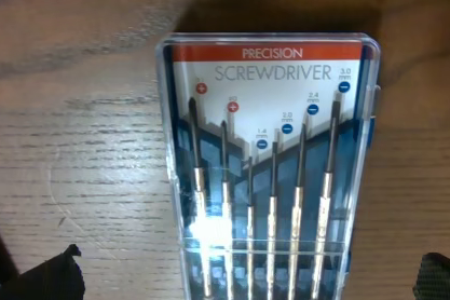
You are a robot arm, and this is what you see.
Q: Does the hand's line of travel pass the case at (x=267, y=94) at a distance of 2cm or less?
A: No
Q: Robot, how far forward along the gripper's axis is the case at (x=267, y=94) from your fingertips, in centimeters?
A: 5.3cm
